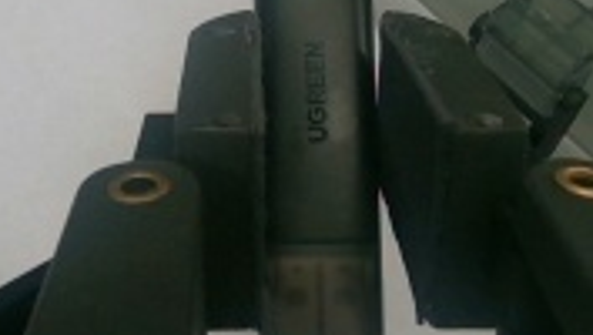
Q: Checking: how far is the point at 531,269 from my camera right now (mm)? Reply in plain English.
A: The depth is 71 mm.
Q: Please verify whether the lens is less than 100 mm from the point at 484,88.
A: Yes
Q: depth of the point at 209,45
Answer in mm. Reply in plain English.
A: Around 93 mm.
Q: Please estimate how far the point at 38,239 lies from the point at 531,269. Answer in mm. Reply in plain English.
A: approx 123 mm
Q: does the point at 299,118 sit closer to the lens than the point at 38,239 does
A: Yes
